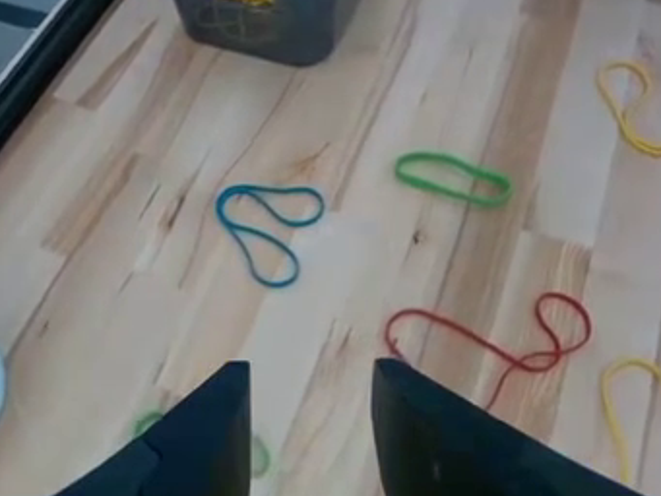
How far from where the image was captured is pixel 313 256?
39.9cm

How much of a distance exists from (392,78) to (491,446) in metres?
0.430

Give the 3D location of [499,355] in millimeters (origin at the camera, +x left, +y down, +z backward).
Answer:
(-95, 62, -368)

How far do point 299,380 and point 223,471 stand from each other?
291 mm

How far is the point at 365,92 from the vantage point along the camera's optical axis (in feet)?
1.543

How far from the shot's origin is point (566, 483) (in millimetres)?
66

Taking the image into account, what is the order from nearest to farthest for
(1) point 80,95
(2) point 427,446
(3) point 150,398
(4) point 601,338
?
(2) point 427,446 → (3) point 150,398 → (4) point 601,338 → (1) point 80,95

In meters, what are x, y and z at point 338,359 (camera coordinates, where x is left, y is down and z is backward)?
(-0.004, 0.065, -0.364)

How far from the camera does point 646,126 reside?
1.497ft

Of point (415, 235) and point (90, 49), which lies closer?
point (415, 235)

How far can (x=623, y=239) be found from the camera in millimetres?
410

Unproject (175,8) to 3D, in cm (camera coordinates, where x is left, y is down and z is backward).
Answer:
(12.9, -19.8, -51.7)

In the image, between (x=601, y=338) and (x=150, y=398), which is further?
(x=601, y=338)

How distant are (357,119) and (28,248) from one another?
0.244 m

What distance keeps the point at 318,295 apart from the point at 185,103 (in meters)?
0.187

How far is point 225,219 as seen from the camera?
411 mm

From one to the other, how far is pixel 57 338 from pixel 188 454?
335 millimetres

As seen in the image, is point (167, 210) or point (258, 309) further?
point (167, 210)

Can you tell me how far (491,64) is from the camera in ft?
1.593

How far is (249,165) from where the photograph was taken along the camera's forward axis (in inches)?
17.10

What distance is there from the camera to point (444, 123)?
45.6 cm

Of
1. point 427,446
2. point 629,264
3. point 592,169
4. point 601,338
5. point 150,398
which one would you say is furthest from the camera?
point 592,169

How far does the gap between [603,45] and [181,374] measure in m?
0.390
